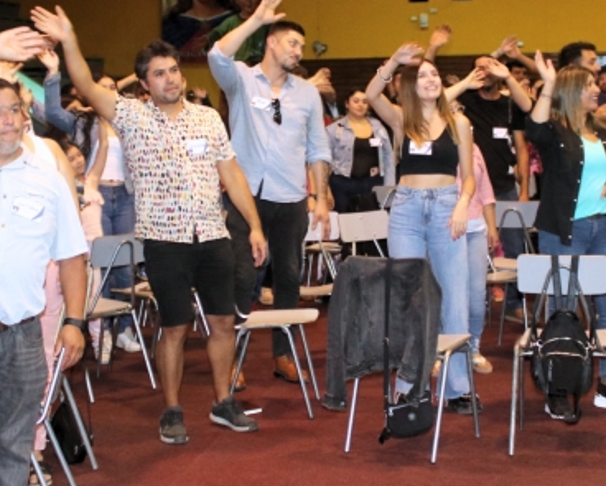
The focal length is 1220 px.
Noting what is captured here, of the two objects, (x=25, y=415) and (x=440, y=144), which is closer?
(x=25, y=415)

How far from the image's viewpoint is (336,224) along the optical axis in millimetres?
6653

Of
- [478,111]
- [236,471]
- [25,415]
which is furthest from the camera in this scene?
[478,111]

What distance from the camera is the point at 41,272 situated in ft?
11.8

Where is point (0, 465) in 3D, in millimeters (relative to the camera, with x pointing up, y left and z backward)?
(-660, 897, -3681)

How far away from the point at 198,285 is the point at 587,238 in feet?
5.81

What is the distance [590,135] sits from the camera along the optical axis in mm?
5449

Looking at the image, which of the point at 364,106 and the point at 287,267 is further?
the point at 364,106

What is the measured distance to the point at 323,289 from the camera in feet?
21.3

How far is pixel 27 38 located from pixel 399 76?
2409 mm

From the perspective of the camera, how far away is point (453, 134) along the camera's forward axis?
5.31 metres

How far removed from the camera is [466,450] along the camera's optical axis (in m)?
4.87

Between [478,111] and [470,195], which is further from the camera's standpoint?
[478,111]

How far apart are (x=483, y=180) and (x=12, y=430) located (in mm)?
3254

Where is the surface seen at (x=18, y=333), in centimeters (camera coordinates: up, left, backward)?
(-26, 82, -357)

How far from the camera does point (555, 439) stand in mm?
5005

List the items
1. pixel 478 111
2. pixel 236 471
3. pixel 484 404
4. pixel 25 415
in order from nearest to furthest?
pixel 25 415, pixel 236 471, pixel 484 404, pixel 478 111

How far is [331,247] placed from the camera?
7.67 meters

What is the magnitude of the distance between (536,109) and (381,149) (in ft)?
13.0

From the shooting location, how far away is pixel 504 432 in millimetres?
5136

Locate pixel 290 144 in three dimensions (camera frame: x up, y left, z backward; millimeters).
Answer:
(472, 58, -5827)

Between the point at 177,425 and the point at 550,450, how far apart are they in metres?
1.52

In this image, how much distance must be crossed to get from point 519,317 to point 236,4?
1254 centimetres
